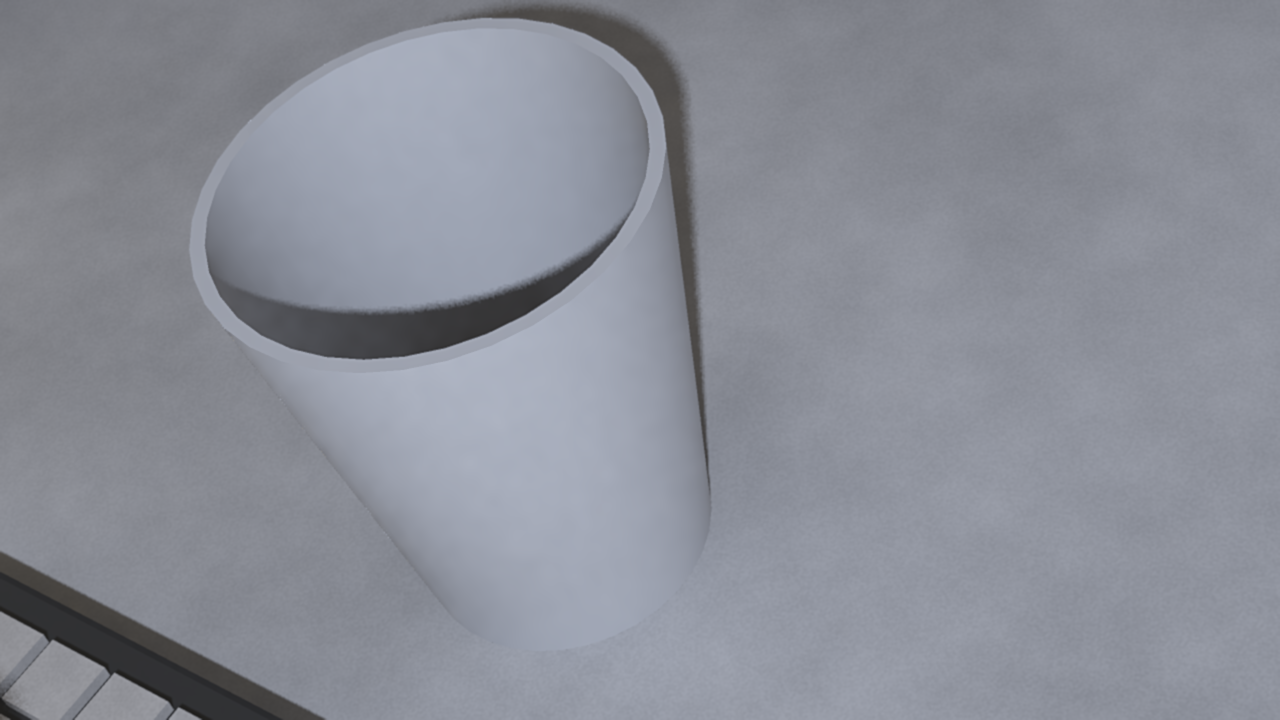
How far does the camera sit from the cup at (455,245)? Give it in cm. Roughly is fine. The cup at (455,245) sits about 48 centimetres away.
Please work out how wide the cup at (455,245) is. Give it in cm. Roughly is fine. That'd be about 8 centimetres.
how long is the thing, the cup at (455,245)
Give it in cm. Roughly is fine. Somewhere around 13 centimetres.
